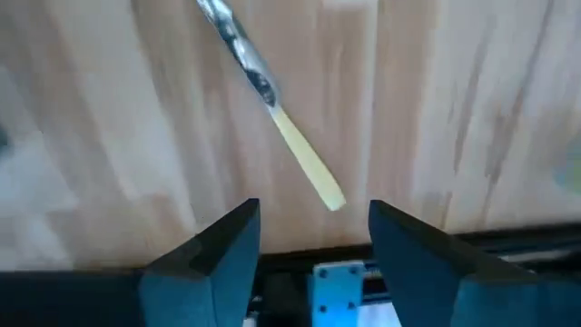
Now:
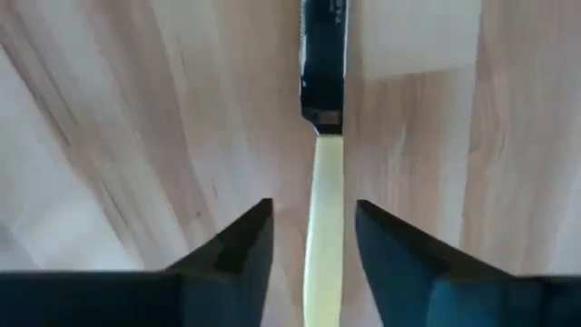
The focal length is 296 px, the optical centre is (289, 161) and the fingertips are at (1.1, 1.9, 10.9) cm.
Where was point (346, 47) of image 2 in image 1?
out of view
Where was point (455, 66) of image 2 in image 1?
[366, 4]
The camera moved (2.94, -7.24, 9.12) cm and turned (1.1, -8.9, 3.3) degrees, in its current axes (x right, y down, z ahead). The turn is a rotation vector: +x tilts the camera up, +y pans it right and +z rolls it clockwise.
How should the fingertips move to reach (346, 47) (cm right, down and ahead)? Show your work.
Same point in image 1: out of view, so can't triangulate
Estimated depth ~ 10.1 cm
Right of the camera = (x - centre x) * depth / focal length = (346 - 289) * 10.1 / 296 = 1.9 cm
Down from the camera = (y - centre y) * depth / focal length = (47 - 161) * 10.1 / 296 = -3.9 cm
From the fingertips = (right, down, depth) - fingertips = (1.9, -3.9, 10.1) - (1.1, 1.9, 10.9) = (0.8, -5.8, -0.8) cm
Between the fingers? no
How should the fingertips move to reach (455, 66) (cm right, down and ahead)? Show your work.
Same point in image 1: (366, 4)
Lens distortion: small
Corrected for the turn = (366, 4) rotated by (-1.1, 8.9, -3.3) degrees = (407, -2)
Parallax in y = -2 - 66 = -68 px
Pixels from centre = -2 - 161 = -163 px
Depth = (focal length * move down - pixels from centre * move ahead) / parallax = (296 * (-7.24) - (-163) * 9.12) / (-68) = (-2143.04 - (-1486.56)) / (-68) = -656.48 / (-68) = 9.7 cm
Right of the camera = (x - centre x) * depth / focal length = (455 - 289) * 9.7 / 296 = 5.4 cm
Down from the camera = (y - centre y) * depth / focal length = (66 - 161) * 9.7 / 296 = -3.1 cm
From the fingertips = (right, down, depth) - fingertips = (5.4, -3.1, 9.7) - (1.1, 1.9, 10.9) = (4.3, -5.0, -1.2) cm
Between the fingers? no
